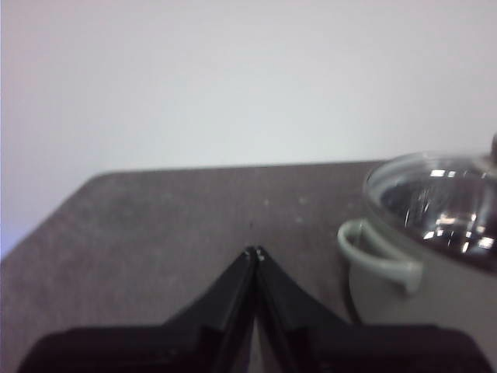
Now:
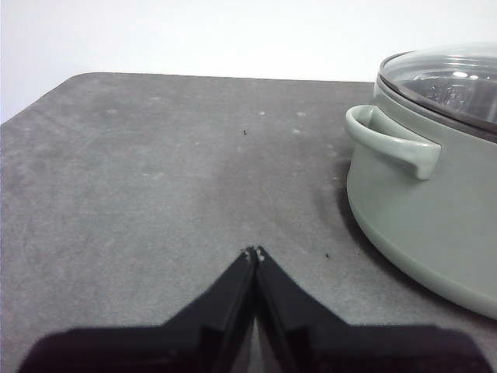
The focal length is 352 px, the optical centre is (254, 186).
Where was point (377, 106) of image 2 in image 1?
[366, 220]
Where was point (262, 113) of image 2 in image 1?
[267, 202]
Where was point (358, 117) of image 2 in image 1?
[349, 234]
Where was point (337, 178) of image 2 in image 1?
[340, 268]
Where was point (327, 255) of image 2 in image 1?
hidden
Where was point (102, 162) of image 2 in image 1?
[121, 269]
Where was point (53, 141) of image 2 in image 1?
[76, 249]
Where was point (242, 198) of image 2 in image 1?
hidden
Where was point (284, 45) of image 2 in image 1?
[282, 135]
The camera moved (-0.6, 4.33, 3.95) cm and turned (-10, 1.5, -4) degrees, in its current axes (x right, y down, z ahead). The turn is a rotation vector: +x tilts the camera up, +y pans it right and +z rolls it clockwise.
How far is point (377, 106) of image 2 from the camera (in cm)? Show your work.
In image 1: (366, 220)
Lens distortion: small
With the camera's turn undone = (366, 220) rotated by (10, -1.5, 4) degrees = (355, 166)
Shift in y = 166 − 106 = 60 px
Pixels from centre = 166 − 186 = -20 px
Depth = (focal length × move down − pixels from centre × move ahead) ÷ shift = (352 × 4.33 − (-20) × 3.95) ÷ 60 = (1524.16 − (-79)) ÷ 60 = 1603.16 ÷ 60 = 26.7 cm
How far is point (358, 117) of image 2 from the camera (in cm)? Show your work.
In image 1: (349, 234)
Lens distortion: small
With the camera's turn undone = (349, 234) rotated by (10, -1.5, 4) degrees = (337, 178)
Shift in y = 178 − 117 = 61 px
Pixels from centre = 178 − 186 = -8 px
Depth = (focal length × move down − pixels from centre × move ahead) ÷ shift = (352 × 4.33 − (-8) × 3.95) ÷ 61 = (1524.16 − (-31.6)) ÷ 61 = 1555.76 ÷ 61 = 25.5 cm
